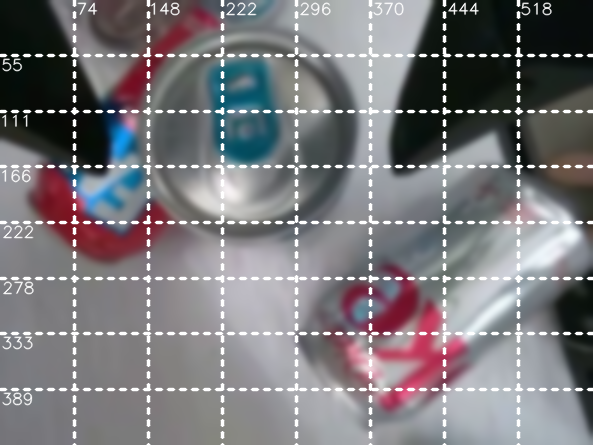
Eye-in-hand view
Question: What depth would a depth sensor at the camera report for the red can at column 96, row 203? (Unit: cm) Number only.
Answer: 16

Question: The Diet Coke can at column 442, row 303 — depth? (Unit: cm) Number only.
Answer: 15

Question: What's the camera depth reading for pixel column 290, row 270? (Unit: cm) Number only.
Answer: 22

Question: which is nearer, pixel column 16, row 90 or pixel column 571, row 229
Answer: pixel column 16, row 90

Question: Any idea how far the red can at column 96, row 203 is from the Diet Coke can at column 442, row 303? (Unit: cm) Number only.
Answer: 14

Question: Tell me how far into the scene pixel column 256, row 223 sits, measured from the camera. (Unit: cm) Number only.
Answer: 9

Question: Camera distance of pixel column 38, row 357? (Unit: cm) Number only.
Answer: 22

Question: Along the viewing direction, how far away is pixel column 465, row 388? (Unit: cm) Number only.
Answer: 22

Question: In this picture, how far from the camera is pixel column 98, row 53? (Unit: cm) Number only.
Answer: 23

